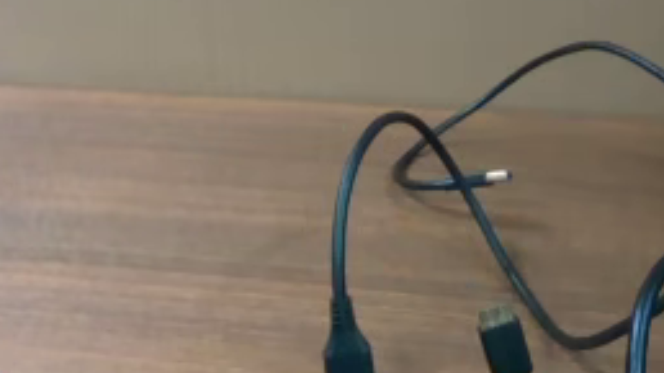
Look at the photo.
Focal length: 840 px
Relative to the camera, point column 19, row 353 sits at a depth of 41 cm.
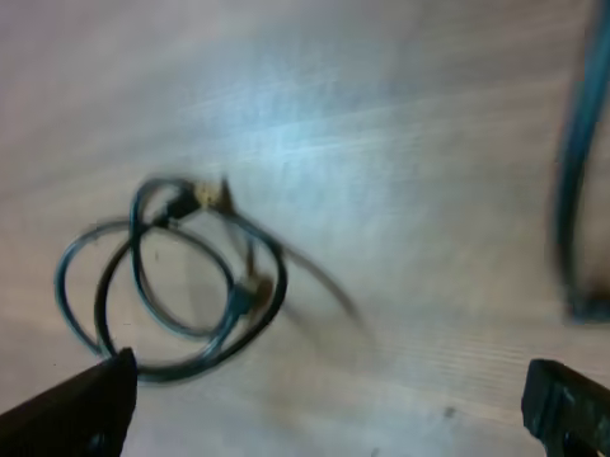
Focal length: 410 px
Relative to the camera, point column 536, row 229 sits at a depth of 16 cm.
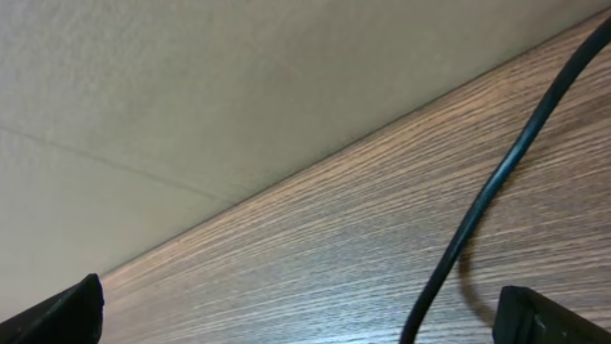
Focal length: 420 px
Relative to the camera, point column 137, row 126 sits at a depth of 22 cm.
